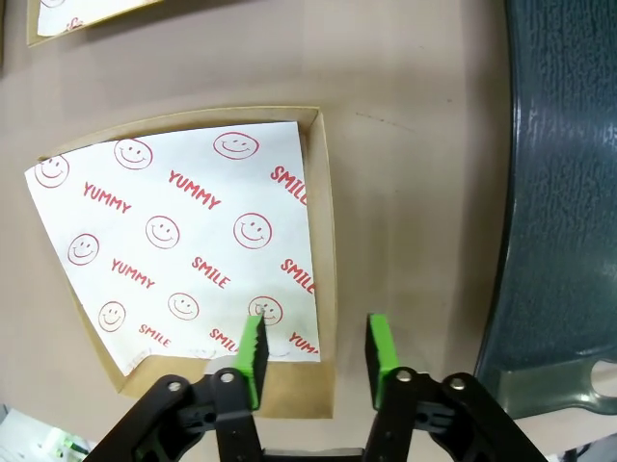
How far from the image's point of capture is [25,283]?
0.192m

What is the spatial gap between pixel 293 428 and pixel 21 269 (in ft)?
0.727

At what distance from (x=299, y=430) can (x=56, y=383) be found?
8.46 inches

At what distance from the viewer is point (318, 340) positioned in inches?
7.11

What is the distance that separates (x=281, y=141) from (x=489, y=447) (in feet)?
0.418

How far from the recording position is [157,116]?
0.144m

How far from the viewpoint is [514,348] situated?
16.7 centimetres

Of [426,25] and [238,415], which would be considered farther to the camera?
[426,25]

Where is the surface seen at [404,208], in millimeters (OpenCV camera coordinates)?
(42, -14, 151)

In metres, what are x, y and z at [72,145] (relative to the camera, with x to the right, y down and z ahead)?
(-0.126, -0.050, 0.151)

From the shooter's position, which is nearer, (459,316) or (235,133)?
(235,133)

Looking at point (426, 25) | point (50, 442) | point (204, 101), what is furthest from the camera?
point (50, 442)

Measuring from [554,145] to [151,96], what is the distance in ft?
0.608

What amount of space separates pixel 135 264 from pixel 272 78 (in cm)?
11.1

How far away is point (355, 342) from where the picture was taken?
0.589 feet

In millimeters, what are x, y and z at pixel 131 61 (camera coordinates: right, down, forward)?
(-84, -85, 135)

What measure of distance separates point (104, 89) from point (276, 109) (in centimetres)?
8.9

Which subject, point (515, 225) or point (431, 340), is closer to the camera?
point (515, 225)

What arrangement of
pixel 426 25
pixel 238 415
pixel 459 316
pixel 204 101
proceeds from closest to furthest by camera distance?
pixel 238 415, pixel 426 25, pixel 204 101, pixel 459 316

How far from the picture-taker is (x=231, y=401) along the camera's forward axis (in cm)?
8.8

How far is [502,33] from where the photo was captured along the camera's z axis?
0.117m

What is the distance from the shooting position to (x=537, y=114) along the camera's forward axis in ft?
0.401

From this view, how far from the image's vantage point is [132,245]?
15.7 cm
